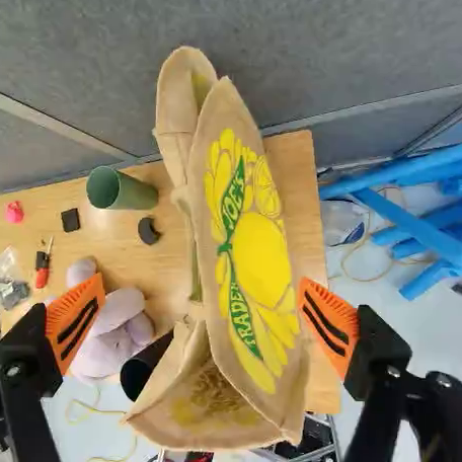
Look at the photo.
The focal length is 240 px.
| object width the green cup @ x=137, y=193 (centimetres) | 7.5 |
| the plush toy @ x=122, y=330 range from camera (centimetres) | 56.5 |
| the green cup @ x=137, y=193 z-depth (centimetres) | 55.5 |
